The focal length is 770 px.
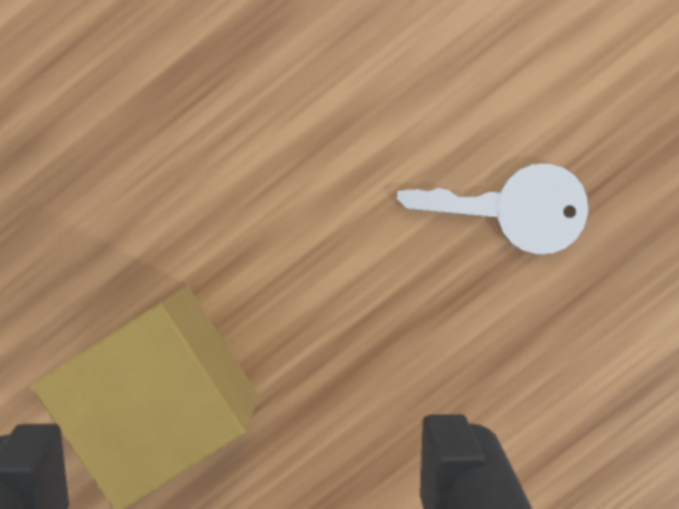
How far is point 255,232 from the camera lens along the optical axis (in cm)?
22.9

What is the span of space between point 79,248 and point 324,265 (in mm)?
73

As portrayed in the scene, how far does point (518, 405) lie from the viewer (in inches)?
9.23

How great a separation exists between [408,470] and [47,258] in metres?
0.126

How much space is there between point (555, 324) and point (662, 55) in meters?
0.085

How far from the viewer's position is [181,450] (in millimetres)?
194

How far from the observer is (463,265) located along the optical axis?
0.231m

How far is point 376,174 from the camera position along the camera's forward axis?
0.750ft

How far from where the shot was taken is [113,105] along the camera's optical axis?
22.6cm

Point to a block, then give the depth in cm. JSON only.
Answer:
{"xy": [150, 399], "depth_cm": 19.2}

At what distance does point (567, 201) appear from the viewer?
227mm

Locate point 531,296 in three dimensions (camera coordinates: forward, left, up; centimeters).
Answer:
(23.2, -5.7, -1.2)

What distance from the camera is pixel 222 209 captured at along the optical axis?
22.8cm

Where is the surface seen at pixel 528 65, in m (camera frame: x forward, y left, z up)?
(0.227, -0.055, 0.055)

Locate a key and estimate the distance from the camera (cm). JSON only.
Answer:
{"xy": [519, 207], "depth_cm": 22.6}
